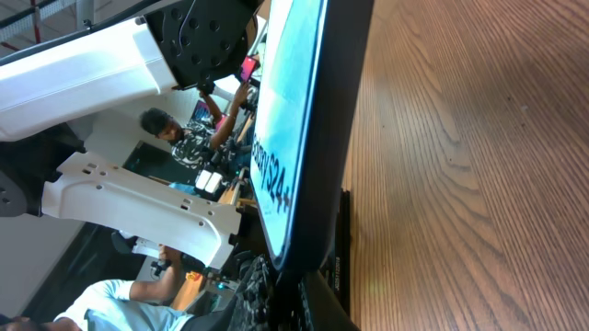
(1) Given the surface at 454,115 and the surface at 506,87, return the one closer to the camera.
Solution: surface at 506,87
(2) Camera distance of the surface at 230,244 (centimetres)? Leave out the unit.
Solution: 32.8
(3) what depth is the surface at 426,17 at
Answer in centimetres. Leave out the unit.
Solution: 51.1
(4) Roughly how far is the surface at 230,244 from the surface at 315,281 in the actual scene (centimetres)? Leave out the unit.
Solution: 27.3
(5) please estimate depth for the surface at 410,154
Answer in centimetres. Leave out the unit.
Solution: 39.2
